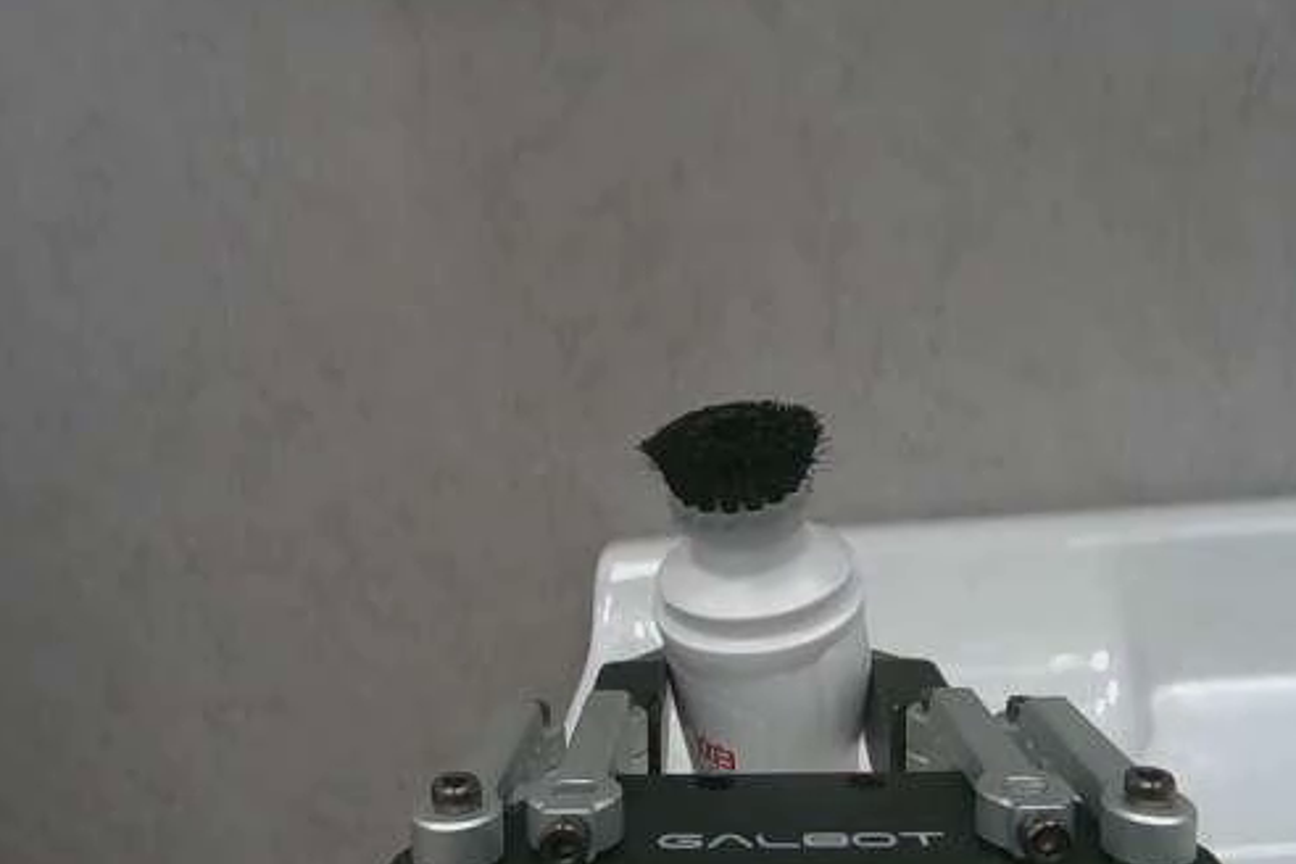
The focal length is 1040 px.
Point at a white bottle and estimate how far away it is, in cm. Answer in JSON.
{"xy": [757, 588], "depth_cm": 19.0}
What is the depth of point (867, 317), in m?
0.411
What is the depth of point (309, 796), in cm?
51.8
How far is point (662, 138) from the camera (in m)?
0.397
